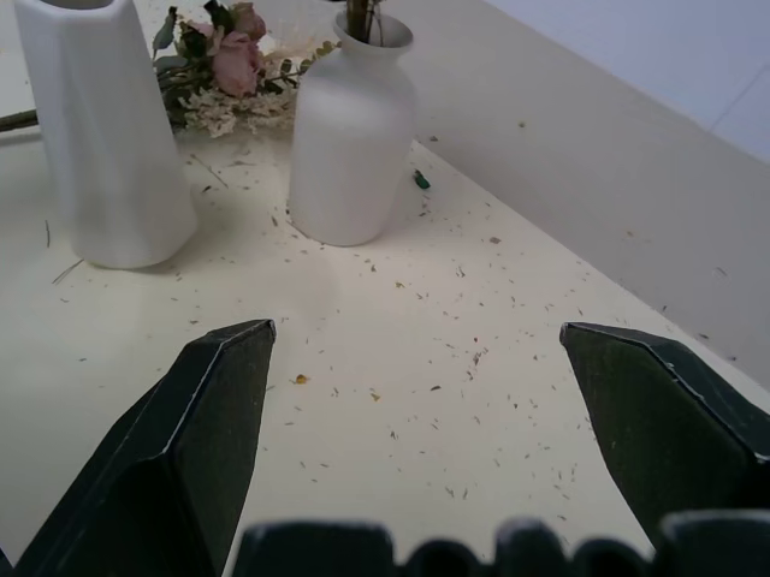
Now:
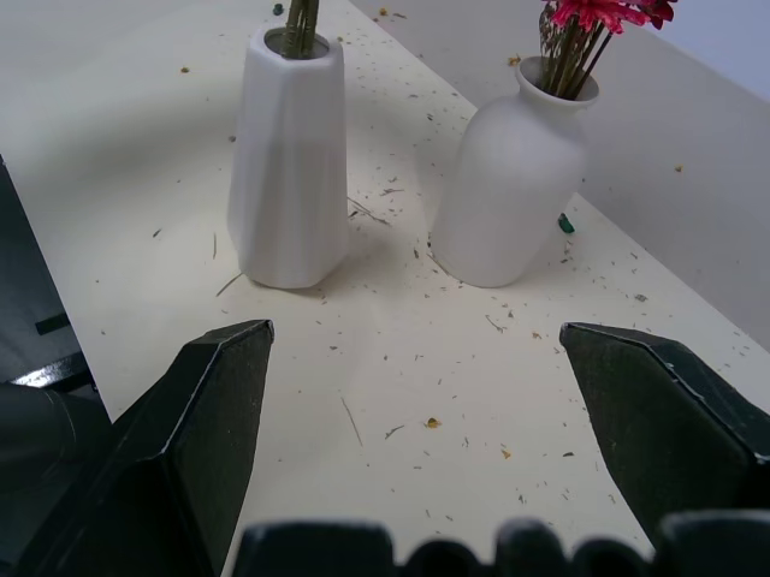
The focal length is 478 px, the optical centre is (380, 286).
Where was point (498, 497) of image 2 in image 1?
[372, 438]
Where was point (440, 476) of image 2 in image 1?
[313, 429]
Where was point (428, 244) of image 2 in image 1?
[287, 211]
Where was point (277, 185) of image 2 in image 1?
[95, 153]
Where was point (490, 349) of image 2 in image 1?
[355, 303]
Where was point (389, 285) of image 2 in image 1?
[248, 255]
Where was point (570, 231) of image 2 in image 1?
[426, 187]
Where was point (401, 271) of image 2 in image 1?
[260, 239]
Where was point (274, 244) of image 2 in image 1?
[109, 221]
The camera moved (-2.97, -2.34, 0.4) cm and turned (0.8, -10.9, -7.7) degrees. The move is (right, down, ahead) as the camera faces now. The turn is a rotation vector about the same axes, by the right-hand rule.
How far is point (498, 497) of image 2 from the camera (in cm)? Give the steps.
In image 1: (372, 438)
Lens distortion: small
Corrected for the turn = (372, 438) rotated by (-0.8, 10.9, 7.7) degrees = (442, 451)
Disparity in x = 442 - 498 = -56 px
Pixels from centre = 442 - 380 = 62 px
Depth = (focal length * move right - pixels from centre * move ahead) / disparity = (478 * (-2.97) - 62 * 0.4) / (-56) = (-1419.66 - 24.8) / (-56) = -1444.46 / (-56) = 25.8 cm
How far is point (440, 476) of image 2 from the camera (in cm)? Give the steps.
In image 1: (313, 429)
Lens distortion: small
Corrected for the turn = (313, 429) rotated by (-0.8, 10.9, 7.7) degrees = (385, 430)
Disparity in x = 385 - 440 = -55 px
Pixels from centre = 385 - 380 = 5 px
Depth = (focal length * move right - pixels from centre * move ahead) / disparity = (478 * (-2.97) - 5 * 0.4) / (-55) = (-1419.66 - 2) / (-55) = -1421.66 / (-55) = 25.8 cm
